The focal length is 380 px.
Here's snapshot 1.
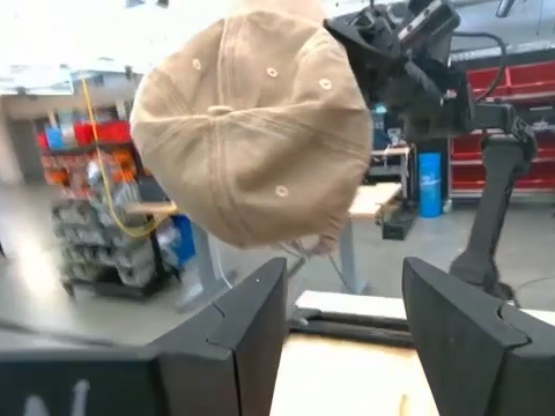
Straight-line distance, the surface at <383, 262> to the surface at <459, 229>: 1.18 meters.
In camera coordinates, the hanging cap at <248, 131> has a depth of 0.29 meters.
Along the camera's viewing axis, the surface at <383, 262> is 3.19 meters out.
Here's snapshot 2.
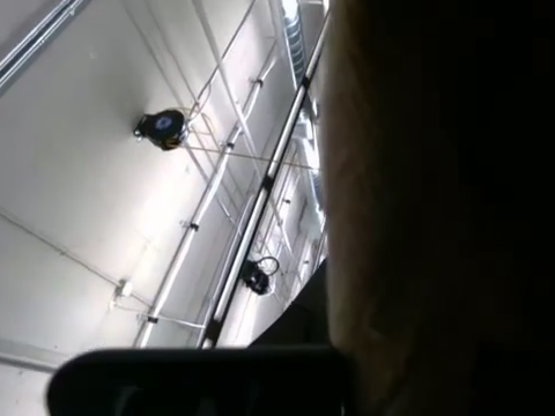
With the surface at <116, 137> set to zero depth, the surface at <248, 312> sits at 2.15 meters.
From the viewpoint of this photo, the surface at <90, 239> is 2.68 meters away.
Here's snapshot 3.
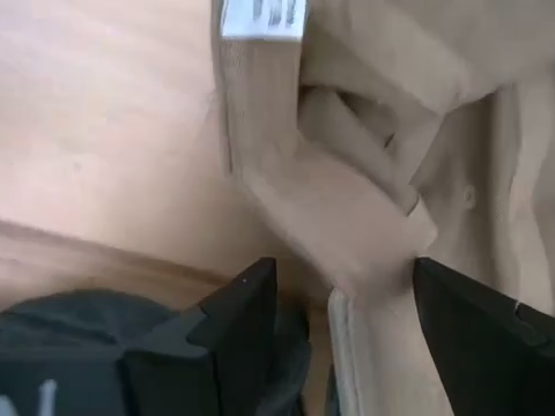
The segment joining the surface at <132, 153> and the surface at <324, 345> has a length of 0.10 meters.
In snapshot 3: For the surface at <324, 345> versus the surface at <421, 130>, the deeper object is the surface at <324, 345>.
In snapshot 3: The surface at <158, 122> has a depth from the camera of 0.13 meters.
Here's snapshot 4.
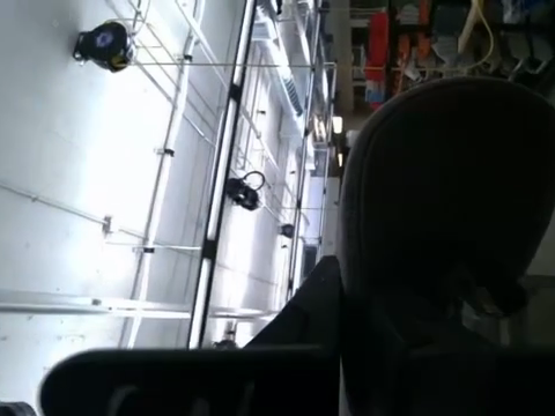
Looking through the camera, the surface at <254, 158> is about 5.46 meters away.
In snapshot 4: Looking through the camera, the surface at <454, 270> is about 0.10 meters away.
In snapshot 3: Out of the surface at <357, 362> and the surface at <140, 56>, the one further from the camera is the surface at <140, 56>.
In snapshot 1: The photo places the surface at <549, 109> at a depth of 3.62 meters.
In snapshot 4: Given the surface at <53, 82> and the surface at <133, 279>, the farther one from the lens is the surface at <133, 279>.
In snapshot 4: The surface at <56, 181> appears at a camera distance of 2.52 meters.
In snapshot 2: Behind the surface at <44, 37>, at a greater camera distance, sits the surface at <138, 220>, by 0.97 meters.
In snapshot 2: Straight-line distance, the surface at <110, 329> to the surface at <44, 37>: 2.03 meters.
